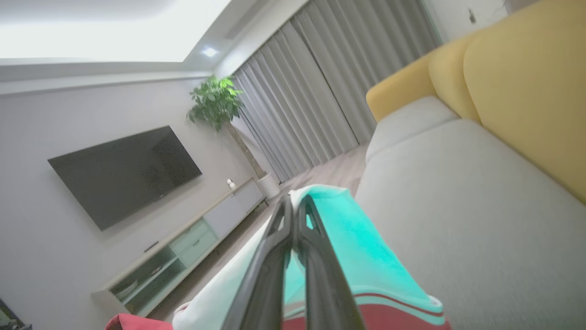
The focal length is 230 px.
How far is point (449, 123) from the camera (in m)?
1.12
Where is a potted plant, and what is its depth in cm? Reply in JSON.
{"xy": [215, 101], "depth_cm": 323.4}
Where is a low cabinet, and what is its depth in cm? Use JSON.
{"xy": [183, 252], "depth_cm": 212.5}
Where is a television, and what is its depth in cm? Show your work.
Pixel: (123, 173)
Edges: (74, 196), (178, 139)
Size in pixels = sqrt((178 - 74)^2 + (196 - 139)^2) = 119 px
Actual size ≈ 122.6 cm
Distance from the camera = focal length * actual size / size in pixels = 230 * 122.6 / 119 = 237.0 cm
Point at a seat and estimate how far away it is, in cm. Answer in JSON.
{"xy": [467, 201], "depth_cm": 54.5}
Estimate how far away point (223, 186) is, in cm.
325.2
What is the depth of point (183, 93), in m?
3.29
